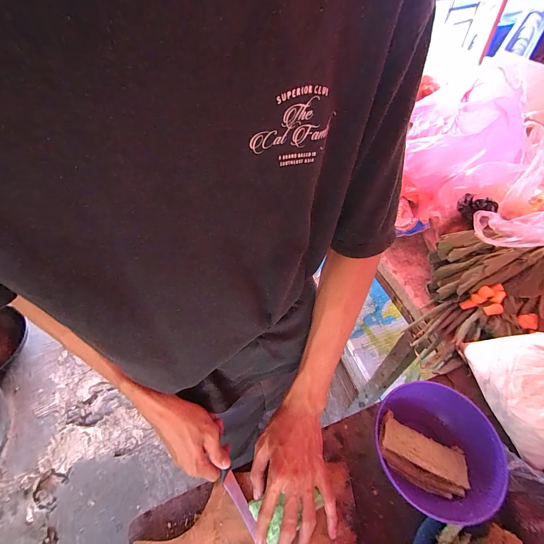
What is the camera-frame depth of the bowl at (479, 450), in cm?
39.3
